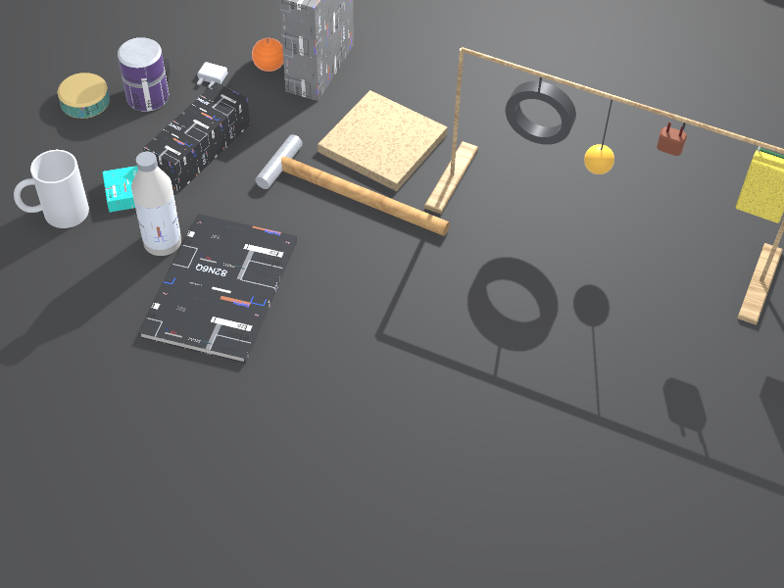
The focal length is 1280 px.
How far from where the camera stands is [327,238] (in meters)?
2.067

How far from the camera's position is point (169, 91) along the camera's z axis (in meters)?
2.266

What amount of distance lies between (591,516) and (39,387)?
2.689 feet

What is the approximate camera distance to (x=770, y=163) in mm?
1807

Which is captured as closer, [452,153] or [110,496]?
[110,496]

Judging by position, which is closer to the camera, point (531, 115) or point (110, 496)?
point (110, 496)

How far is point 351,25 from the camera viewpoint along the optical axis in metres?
2.299

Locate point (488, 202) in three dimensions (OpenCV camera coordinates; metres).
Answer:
(0.160, -0.151, 2.119)

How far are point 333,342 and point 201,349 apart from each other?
0.652 ft

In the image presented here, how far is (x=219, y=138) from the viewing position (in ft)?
7.052

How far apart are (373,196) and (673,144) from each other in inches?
19.57

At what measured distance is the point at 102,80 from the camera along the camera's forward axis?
2.230 metres

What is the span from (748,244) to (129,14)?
1.194 metres

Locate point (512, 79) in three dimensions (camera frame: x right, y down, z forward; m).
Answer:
(0.215, -0.384, 2.297)

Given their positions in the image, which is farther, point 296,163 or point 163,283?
point 296,163

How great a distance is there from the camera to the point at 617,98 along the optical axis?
1.858m

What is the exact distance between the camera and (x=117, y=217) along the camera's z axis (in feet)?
6.850
